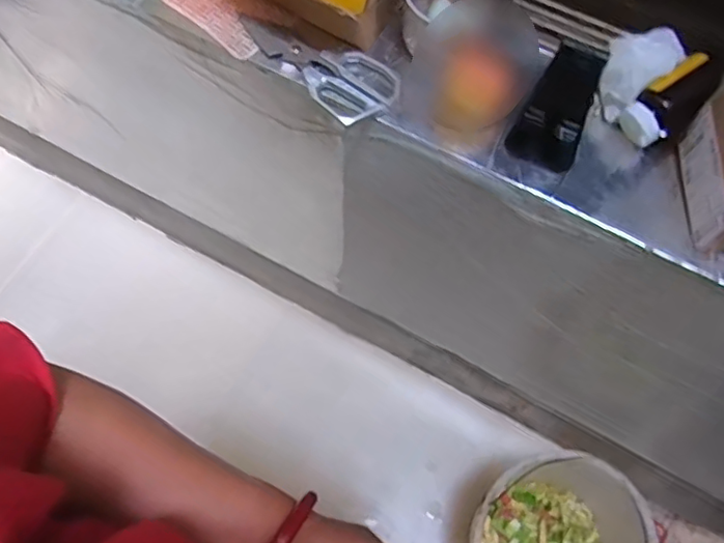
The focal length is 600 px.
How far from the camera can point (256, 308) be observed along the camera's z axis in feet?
4.398

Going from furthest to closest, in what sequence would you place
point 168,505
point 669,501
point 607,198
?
point 669,501, point 607,198, point 168,505

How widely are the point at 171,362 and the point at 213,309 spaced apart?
0.146 metres

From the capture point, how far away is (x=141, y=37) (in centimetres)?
111.7

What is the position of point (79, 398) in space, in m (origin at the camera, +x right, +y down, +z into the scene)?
(-0.171, 0.077, 0.362)

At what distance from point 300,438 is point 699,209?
958 mm

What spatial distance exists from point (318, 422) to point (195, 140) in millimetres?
655

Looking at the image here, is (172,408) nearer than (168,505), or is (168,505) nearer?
(168,505)

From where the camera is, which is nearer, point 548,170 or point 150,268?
point 548,170

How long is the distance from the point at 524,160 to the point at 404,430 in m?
0.814

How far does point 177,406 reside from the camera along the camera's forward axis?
4.227 ft

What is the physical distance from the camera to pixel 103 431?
358 millimetres

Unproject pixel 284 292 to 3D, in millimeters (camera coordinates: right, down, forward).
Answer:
(-172, 47, 1326)

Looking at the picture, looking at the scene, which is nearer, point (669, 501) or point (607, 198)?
point (607, 198)

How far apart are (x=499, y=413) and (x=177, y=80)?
3.094ft

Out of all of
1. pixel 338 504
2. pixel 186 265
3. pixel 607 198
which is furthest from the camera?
pixel 186 265

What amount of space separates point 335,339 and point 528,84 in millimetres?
827

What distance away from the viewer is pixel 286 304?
132.7cm

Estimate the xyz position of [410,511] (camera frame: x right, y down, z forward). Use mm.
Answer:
(101, 504, 1253)

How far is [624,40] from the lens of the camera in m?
0.619

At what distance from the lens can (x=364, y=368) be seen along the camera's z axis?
1.328 meters

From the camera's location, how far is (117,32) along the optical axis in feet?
3.594

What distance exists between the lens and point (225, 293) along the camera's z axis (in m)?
1.367
